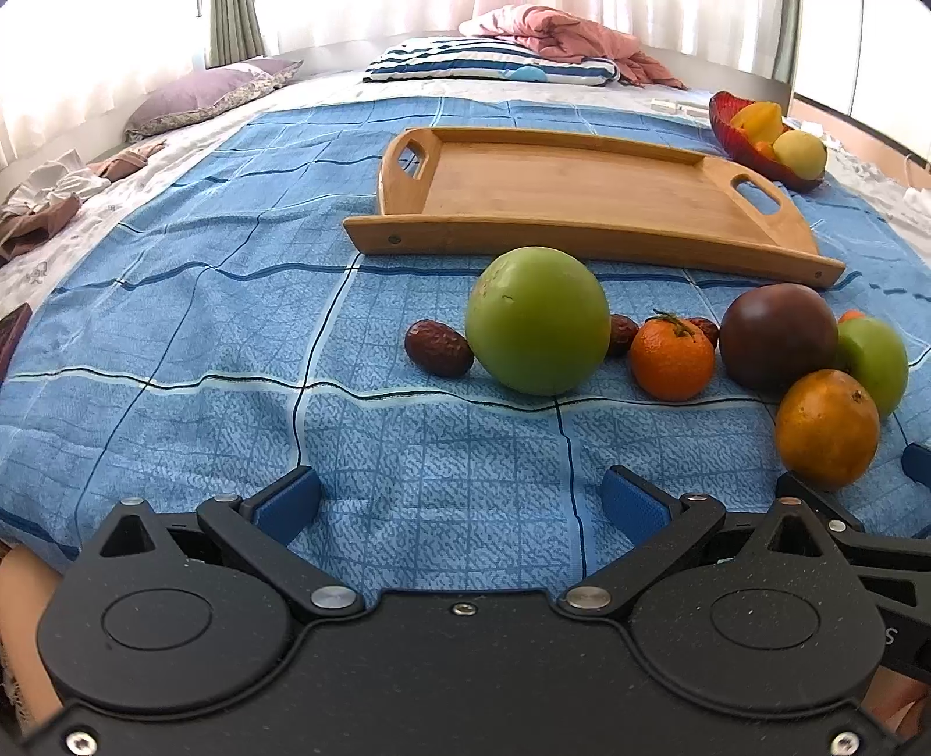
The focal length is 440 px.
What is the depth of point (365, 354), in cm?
19.5
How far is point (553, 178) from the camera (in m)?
0.357
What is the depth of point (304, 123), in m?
0.558
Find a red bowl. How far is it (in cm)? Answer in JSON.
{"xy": [734, 131], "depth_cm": 46.0}
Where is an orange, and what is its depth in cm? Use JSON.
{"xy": [827, 428], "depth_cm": 12.7}
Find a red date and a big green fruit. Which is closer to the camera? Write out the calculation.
Red date: pixel (438, 348), depth ~ 18.2 cm
Big green fruit: pixel (536, 320), depth ~ 15.5 cm
Comparison: 15.5 < 18.2
Closer to the camera: big green fruit
